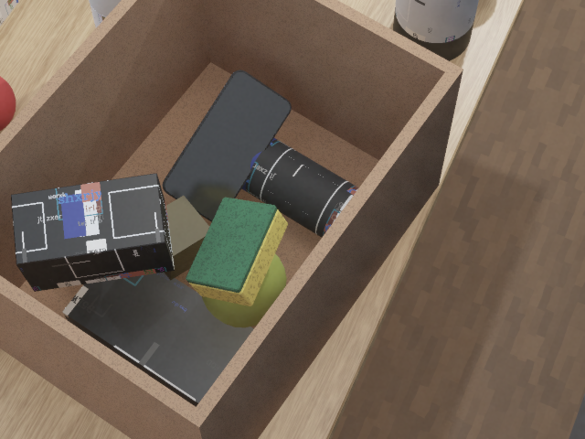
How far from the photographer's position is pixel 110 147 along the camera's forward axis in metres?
1.27

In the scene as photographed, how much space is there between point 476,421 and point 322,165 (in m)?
0.77

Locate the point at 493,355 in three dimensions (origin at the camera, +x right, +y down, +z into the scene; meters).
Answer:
(0.321, 0.217, 2.001)

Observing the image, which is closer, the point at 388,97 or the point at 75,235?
the point at 75,235

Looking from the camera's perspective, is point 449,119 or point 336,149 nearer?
point 449,119

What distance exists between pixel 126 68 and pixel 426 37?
0.34m

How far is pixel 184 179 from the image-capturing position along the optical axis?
1.25 meters

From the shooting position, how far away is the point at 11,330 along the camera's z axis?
3.699ft

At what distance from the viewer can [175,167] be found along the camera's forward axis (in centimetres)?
124.6

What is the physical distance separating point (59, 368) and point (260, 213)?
0.751 feet

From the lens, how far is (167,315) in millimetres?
1206

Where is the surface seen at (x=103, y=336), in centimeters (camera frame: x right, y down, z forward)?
(-18.1, 11.2, 119.9)

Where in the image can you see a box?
[158, 330]

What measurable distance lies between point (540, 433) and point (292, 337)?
95.9cm

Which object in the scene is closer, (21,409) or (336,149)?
(21,409)

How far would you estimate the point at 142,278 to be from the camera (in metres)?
1.22

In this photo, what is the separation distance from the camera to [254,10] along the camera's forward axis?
1.24 meters

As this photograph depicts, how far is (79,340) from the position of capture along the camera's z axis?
100.7 centimetres
